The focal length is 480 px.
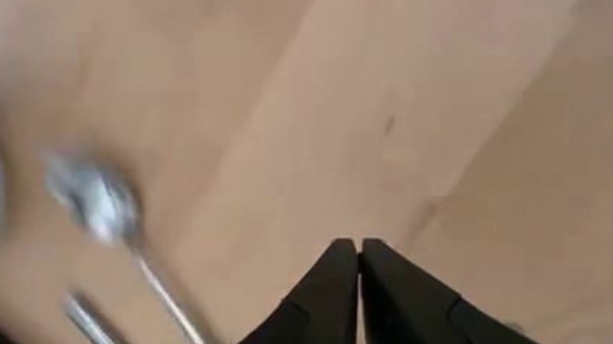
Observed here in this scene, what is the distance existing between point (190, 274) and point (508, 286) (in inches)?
5.90

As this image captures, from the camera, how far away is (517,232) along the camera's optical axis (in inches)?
7.58

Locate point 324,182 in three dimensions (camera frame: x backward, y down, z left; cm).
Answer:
(-21.3, 0.5, -0.8)

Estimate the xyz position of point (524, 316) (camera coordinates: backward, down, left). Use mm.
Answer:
(-197, 61, -92)

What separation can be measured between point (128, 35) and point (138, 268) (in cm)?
11.7

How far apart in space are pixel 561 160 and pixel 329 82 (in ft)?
0.324

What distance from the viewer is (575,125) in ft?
0.594

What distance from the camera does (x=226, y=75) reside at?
0.717 feet

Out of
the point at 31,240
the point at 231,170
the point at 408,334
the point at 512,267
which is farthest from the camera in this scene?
the point at 31,240

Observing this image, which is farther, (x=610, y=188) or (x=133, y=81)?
(x=133, y=81)

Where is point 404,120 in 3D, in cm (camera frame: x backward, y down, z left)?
(-19.9, -2.1, -4.1)

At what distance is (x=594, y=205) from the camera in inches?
7.21

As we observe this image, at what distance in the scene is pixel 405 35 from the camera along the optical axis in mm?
194

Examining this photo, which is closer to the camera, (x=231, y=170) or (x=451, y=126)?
(x=451, y=126)

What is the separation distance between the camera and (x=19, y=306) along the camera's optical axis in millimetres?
274

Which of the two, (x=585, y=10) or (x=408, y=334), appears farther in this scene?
(x=585, y=10)

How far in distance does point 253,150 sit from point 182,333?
0.106 m

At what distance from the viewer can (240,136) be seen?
221 millimetres

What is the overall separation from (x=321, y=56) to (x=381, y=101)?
32 millimetres

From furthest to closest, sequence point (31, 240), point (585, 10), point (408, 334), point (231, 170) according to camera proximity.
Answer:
point (31, 240) > point (231, 170) > point (585, 10) > point (408, 334)

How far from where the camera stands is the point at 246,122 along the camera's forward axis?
21.9 cm

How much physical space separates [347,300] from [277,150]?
147 millimetres

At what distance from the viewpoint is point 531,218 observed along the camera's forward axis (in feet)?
0.625
